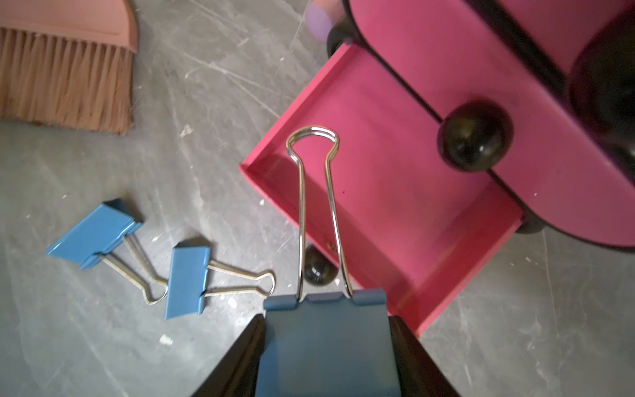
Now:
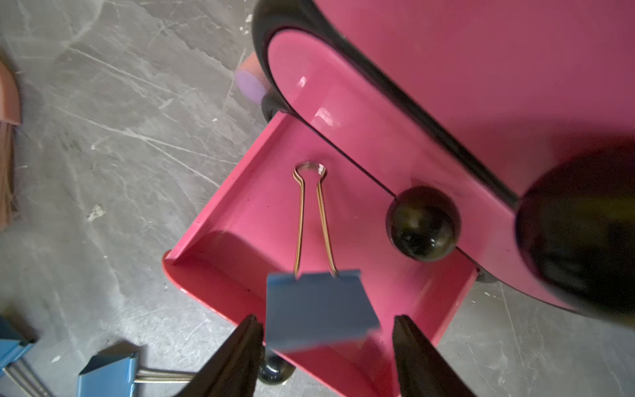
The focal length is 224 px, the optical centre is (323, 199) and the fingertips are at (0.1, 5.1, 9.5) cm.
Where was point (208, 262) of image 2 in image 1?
[268, 181]
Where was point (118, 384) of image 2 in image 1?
[197, 265]
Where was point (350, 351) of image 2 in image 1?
[380, 279]
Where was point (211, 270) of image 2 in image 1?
[270, 188]
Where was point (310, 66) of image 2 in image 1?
out of view
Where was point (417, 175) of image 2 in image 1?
[473, 88]
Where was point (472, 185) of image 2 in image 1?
[533, 89]
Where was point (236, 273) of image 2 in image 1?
[290, 196]
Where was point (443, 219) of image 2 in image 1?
[496, 127]
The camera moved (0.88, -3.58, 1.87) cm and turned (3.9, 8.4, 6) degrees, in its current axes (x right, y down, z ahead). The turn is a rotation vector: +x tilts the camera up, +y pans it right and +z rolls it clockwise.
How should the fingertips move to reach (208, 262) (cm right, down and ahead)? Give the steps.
Same point in image 1: (268, 181)
Lens distortion: small, but non-square pixels can throw off triangulation
Estimated depth ≈ 15.3 cm
Right of the camera ≈ -7.9 cm
Down from the camera ≈ 4.0 cm
Offset = (right, down, depth) − fingertips = (-7.9, 4.0, 15.3) − (0.1, 5.1, 9.5) = (-8.0, -1.1, 5.8) cm
If I closed now, would that point be between the fingertips? no
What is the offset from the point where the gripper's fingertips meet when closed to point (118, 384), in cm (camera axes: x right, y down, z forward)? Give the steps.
Same point in image 1: (197, 265)
Lens distortion: small, but non-square pixels can throw off triangulation
Estimated depth ≈ 13.9 cm
Right of the camera ≈ -12.8 cm
Down from the camera ≈ 10.8 cm
Offset = (right, down, depth) − fingertips = (-12.8, 10.8, 13.9) − (0.1, 5.1, 9.5) = (-12.9, 5.7, 4.4) cm
If I closed now, would that point be between the fingertips? no
